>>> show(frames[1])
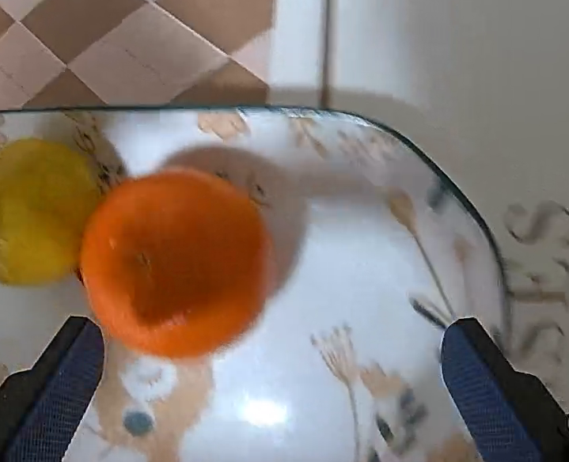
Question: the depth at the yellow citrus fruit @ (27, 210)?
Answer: 15.1 cm

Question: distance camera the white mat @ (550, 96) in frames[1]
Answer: 17.0 cm

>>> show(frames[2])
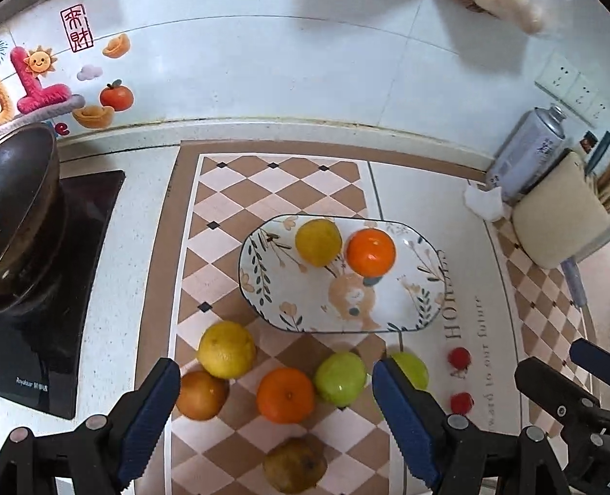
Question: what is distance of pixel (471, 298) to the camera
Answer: 40.8 cm

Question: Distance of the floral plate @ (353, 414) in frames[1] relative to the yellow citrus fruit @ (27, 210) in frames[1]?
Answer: 13.8 cm

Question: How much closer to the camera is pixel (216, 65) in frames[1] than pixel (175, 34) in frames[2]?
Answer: 11.2 cm

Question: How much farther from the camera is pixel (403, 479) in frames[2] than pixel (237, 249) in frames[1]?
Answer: 12.6 cm

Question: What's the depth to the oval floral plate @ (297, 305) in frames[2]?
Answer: 35.7 cm

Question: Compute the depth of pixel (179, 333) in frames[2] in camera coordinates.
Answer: 32.6 cm

